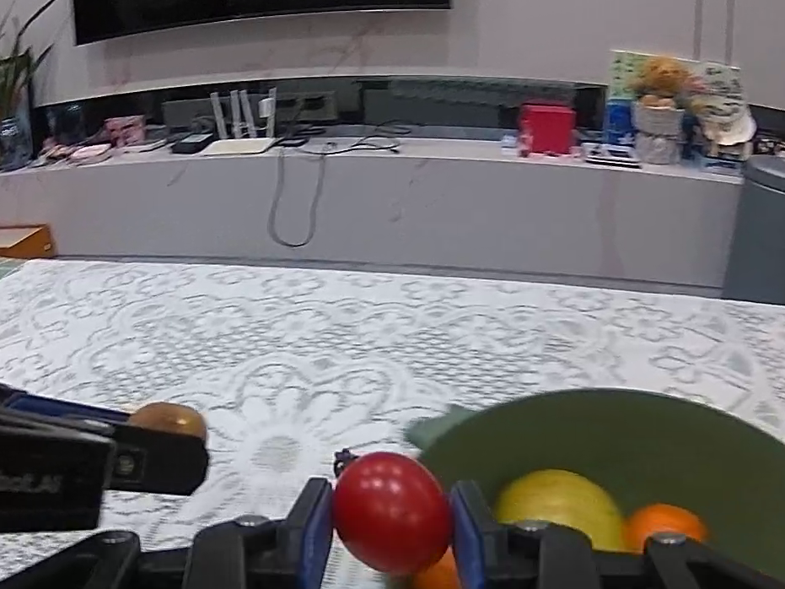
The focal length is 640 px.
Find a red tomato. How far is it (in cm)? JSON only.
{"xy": [391, 511], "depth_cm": 13.1}
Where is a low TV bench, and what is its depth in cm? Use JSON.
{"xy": [368, 198], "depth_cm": 165.2}
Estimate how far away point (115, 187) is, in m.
1.76
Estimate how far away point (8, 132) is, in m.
1.86
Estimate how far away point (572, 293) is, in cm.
58.7
